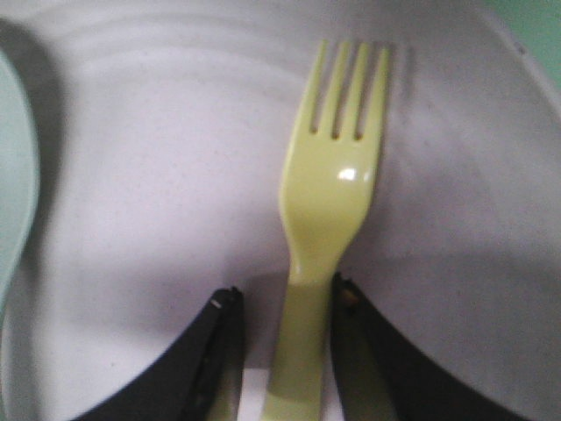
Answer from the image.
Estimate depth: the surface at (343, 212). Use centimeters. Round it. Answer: Around 12 cm.
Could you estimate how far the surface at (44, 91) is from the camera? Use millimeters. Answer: Maybe 125 mm.
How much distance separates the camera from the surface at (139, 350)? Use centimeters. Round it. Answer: Roughly 13 cm.
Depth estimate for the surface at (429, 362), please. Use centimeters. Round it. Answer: Estimated at 8 cm.
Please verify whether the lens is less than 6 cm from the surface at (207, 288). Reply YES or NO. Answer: NO.
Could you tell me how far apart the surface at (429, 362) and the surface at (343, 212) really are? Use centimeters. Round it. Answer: About 5 cm apart.
